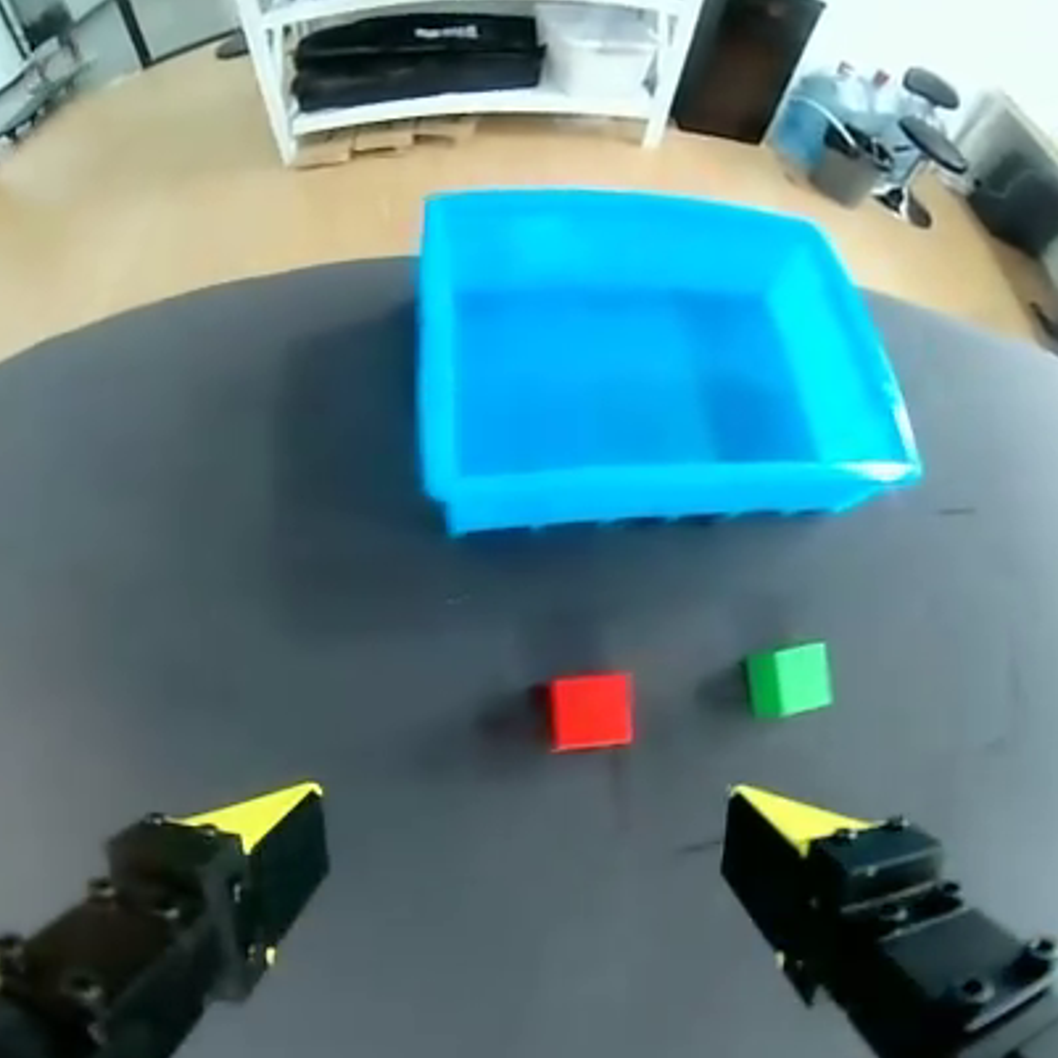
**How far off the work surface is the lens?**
About 255 millimeters

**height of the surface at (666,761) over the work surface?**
About 0 millimeters

